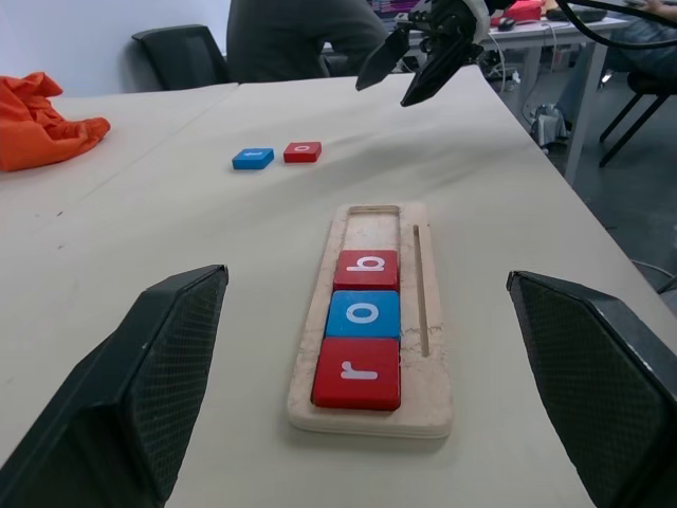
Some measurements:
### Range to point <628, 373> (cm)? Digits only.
6.2

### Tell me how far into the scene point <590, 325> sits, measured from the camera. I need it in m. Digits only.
0.070

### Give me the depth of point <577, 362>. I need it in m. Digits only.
0.074

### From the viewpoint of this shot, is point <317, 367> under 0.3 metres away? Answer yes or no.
Yes.

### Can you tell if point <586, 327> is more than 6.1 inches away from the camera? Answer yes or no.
No.

